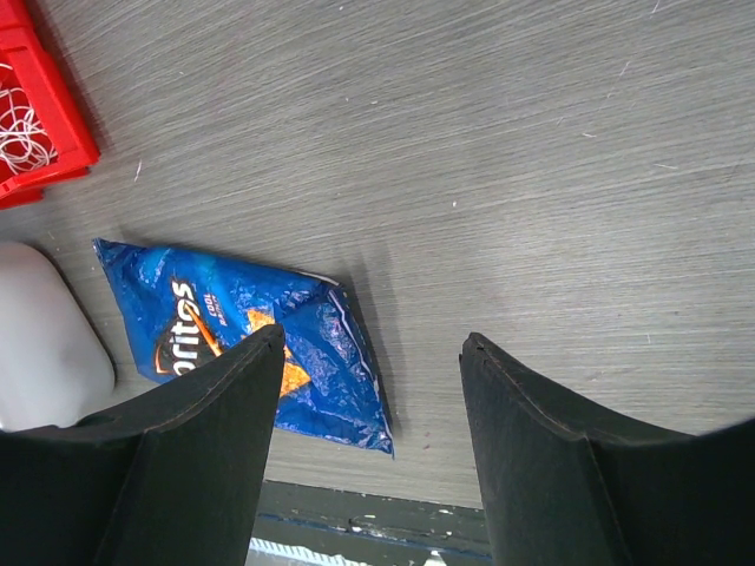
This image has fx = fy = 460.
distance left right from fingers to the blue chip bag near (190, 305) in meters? Estimate: 0.182m left.
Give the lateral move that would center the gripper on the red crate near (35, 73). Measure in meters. About 0.294m left, I think.
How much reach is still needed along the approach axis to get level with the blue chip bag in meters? About 0.187m along the axis.
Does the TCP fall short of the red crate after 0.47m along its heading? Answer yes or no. No.
